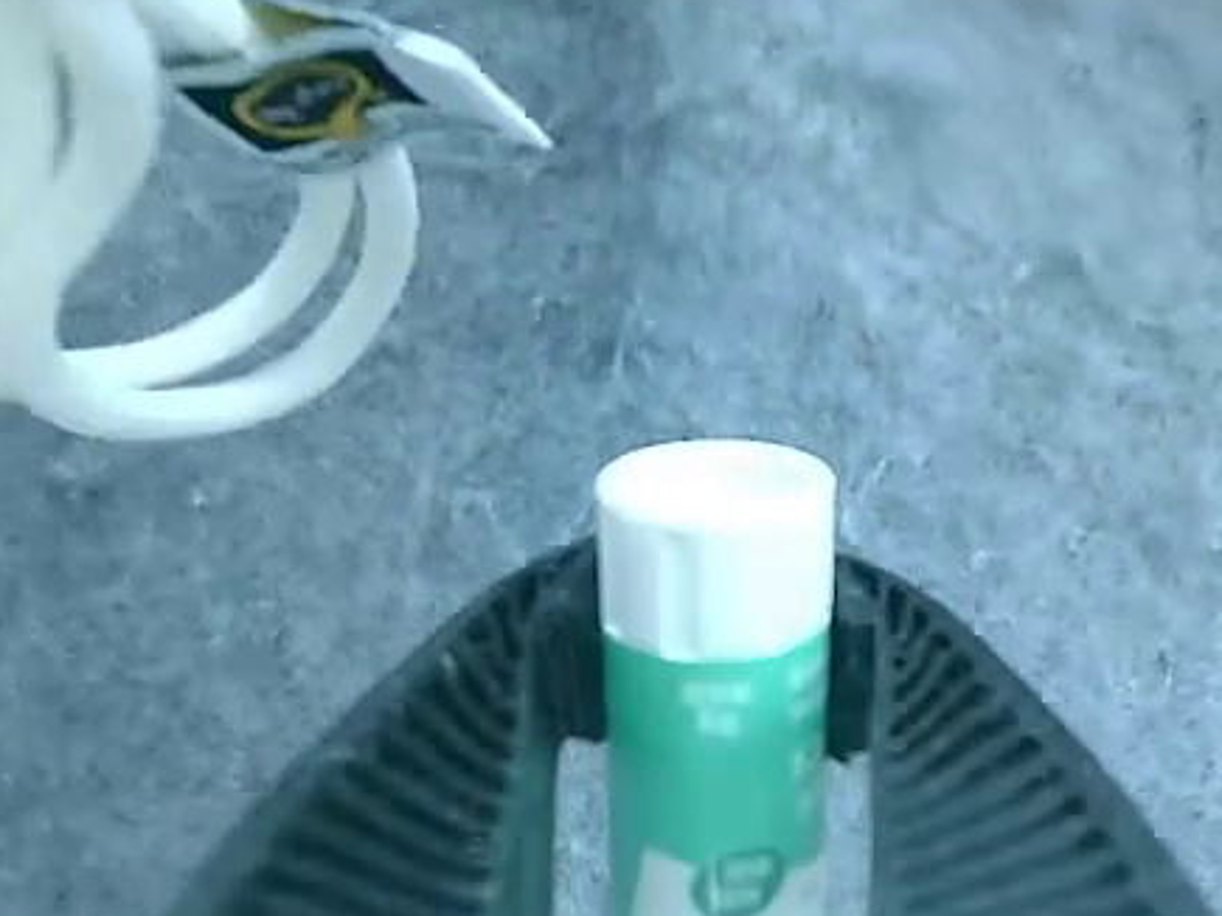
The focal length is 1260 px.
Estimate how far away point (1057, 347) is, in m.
0.232
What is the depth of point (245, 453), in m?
0.221
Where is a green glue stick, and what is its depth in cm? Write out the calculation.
Location: (714, 526)
Edge pixels: (608, 729), (824, 729)
Span in pixels = 824 − 608 = 216 px
Actual span ≈ 2.0 cm
Depth = focal length × actual span / span in pixels = 1260 × 2.0 / 216 = 11.7 cm
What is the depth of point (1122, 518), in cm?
22.6
